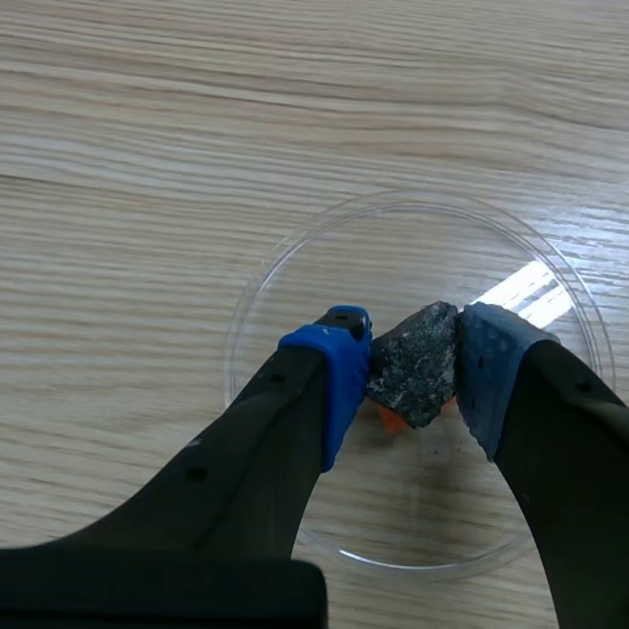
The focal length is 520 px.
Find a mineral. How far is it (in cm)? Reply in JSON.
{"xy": [413, 371], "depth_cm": 13.6}
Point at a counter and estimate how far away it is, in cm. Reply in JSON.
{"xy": [91, 157], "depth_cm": 15.0}
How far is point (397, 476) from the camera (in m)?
0.13
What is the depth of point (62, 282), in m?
0.14
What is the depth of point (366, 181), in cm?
14.7
